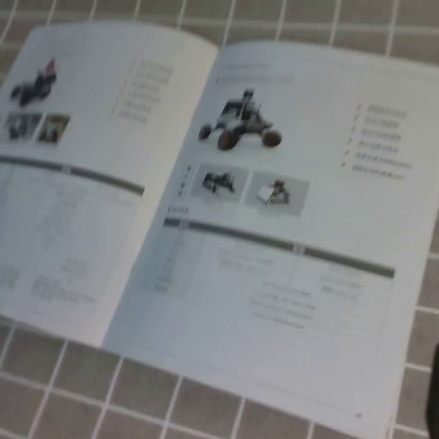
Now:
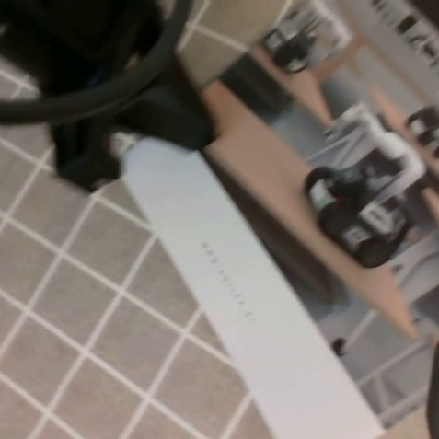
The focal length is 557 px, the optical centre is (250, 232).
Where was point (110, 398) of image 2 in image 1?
out of view
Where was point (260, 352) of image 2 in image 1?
[241, 376]
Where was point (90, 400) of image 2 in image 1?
out of view
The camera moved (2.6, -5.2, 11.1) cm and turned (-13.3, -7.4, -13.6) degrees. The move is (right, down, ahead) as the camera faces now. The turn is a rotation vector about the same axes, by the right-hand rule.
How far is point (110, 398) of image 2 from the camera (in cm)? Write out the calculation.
In image 1: out of view, so can't triangulate
Depth ~ 31.1 cm
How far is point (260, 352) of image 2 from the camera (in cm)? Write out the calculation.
In image 1: (241, 376)
Lens distortion: small
Without the rotation = (241, 376) rotated by (13.3, 7.4, 13.6) degrees = (294, 247)
Shift in y = 247 - 352 = -105 px
Pixels from centre = 247 - 232 = 15 px
Depth = (focal length * move down - pixels from centre * move ahead) / shift = (557 * (-5.2) - 15 * 11.1) / (-105) = (-2896.4 - 166.5) / (-105) = -3062.9 / (-105) = 29.2 cm
